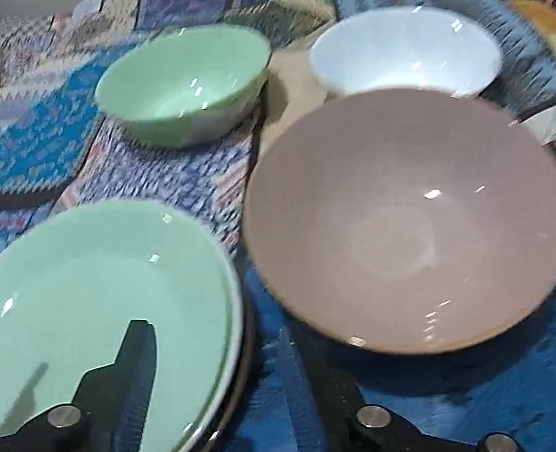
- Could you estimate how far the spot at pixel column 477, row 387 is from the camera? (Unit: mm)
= 167
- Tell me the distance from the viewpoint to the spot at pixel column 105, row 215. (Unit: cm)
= 26.0
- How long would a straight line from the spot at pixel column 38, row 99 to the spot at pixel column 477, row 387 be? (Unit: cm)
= 71.0
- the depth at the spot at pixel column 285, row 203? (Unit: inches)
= 8.8
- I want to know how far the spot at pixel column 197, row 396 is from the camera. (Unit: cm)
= 17.2
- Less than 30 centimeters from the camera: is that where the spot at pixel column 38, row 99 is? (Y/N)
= N
